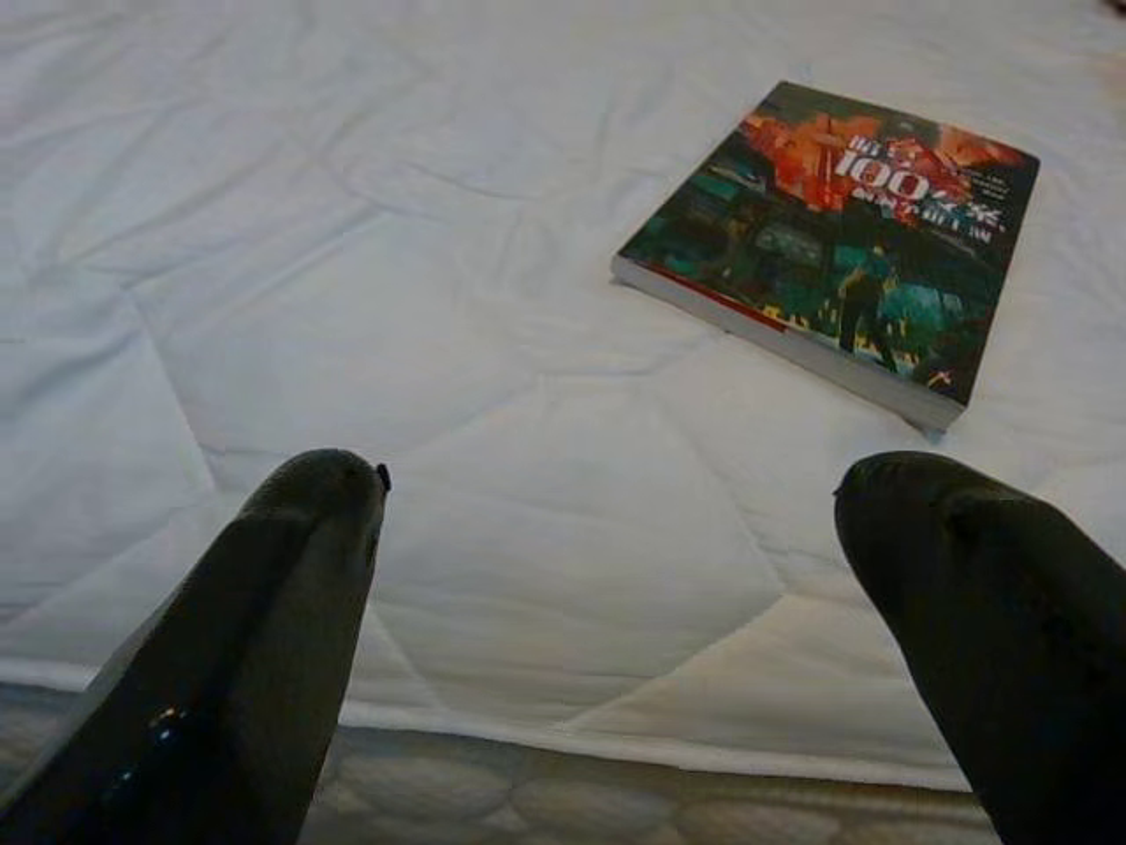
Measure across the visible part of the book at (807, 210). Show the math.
True size ≈ 14.1 cm
Edges: (703, 160), (998, 303)
Apparent size = √((998 − 703)² + (303 − 160)²) = 328 px
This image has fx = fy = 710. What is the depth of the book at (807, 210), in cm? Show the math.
Distance = focal length × true size ÷ apparent size = 710 × 14.1 ÷ 328 = 30.5 cm
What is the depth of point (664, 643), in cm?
23.7
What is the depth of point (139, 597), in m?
0.226
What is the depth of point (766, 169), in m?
0.335
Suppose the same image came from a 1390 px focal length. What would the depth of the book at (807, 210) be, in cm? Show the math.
Distance = focal length × true size ÷ apparent size = 1390 × 14.1 ÷ 328 = 59.8 cm
